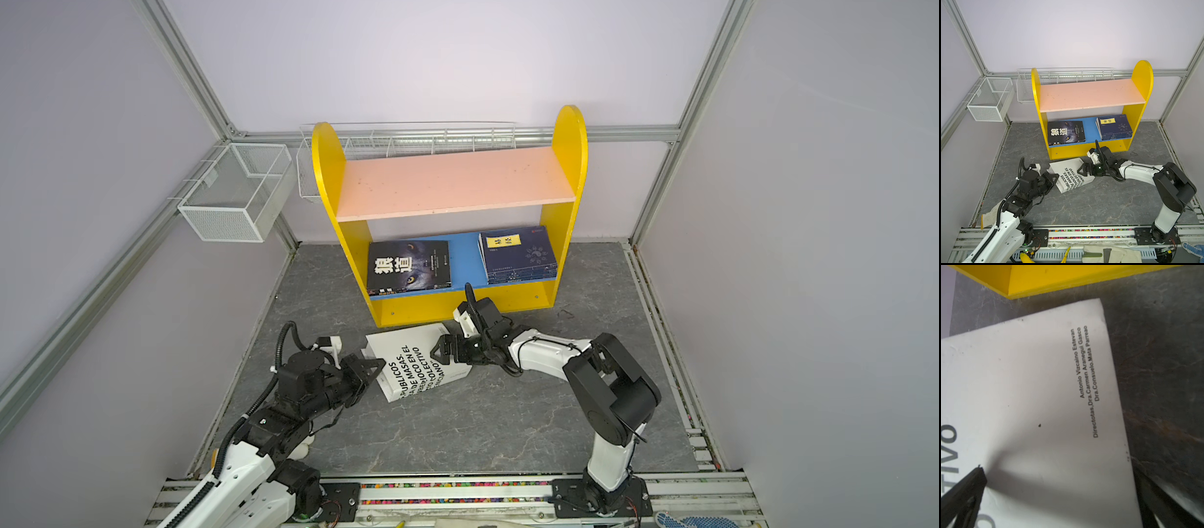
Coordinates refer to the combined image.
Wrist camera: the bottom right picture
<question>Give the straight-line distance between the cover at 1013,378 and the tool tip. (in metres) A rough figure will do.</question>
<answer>Around 0.06 metres.</answer>
